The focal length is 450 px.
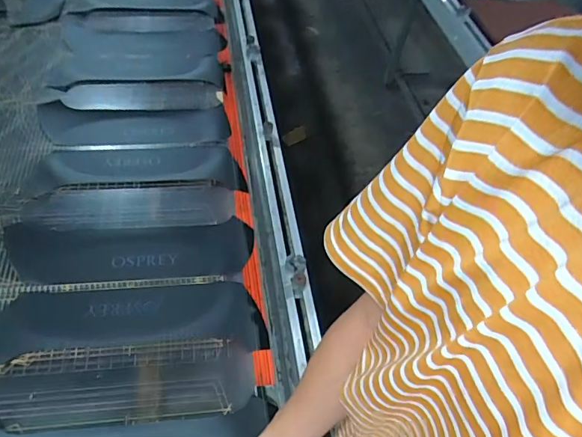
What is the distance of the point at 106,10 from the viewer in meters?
1.555

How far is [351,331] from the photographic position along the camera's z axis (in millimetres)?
496

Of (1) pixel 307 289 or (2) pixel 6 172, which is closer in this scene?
(1) pixel 307 289

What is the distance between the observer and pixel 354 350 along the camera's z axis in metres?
0.487

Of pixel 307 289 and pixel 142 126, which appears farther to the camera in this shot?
pixel 142 126

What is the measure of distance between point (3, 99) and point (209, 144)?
60.0 cm

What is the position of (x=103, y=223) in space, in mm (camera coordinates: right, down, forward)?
(-397, 11, 918)

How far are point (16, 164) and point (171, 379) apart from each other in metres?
0.662

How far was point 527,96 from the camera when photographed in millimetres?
248

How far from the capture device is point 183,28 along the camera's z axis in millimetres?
1466

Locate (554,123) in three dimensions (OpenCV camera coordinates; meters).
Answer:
(0.129, -0.046, 0.237)

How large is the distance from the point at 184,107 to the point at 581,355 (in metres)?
1.132

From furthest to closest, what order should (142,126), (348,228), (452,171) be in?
(142,126)
(348,228)
(452,171)

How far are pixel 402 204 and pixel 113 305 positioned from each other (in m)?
0.612

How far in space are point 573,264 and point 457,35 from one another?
142.4 cm

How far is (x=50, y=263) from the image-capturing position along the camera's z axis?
0.857 metres

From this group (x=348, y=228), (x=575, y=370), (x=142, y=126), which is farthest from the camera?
(x=142, y=126)

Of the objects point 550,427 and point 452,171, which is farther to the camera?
point 452,171

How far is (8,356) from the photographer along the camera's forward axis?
0.705m

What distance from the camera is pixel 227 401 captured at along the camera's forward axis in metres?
0.699

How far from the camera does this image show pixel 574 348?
216mm

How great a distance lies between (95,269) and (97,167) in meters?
0.296

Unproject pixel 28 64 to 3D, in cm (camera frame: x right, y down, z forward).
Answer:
(-76.8, -44.5, 130.1)
